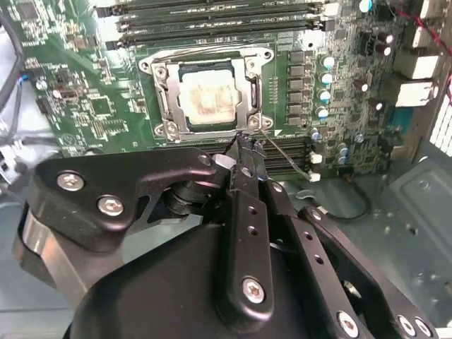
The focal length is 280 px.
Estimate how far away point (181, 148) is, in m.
0.109
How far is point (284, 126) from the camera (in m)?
0.243
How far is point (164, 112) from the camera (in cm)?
23.0
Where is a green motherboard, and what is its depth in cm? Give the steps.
Position in the image: (131, 75)
Endpoints: (34, 88), (379, 88)
Size in the image = 379 − 34 = 345 px
Actual size ≈ 27.8 cm
Depth = focal length × actual size / size in the image = 280 × 27.8 / 345 = 22.6 cm
